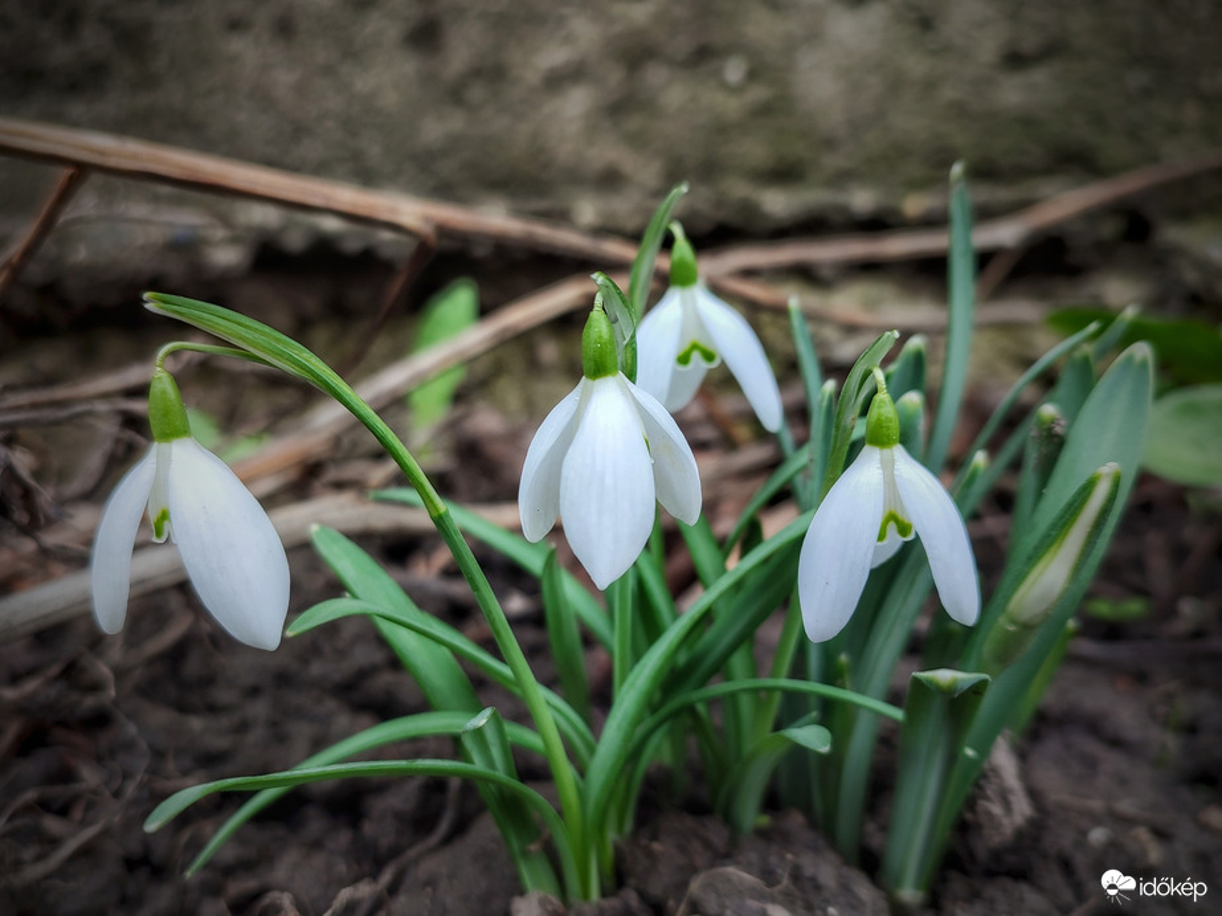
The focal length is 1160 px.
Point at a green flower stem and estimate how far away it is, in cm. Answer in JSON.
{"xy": [441, 520], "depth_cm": 13.0}
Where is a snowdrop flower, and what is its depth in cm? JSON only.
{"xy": [605, 463], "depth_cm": 12.0}
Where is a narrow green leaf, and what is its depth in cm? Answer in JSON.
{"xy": [379, 771], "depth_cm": 13.3}
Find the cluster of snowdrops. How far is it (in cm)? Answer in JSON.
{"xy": [743, 575], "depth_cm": 14.6}
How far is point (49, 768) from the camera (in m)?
0.183
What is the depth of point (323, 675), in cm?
20.0
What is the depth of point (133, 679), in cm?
20.1
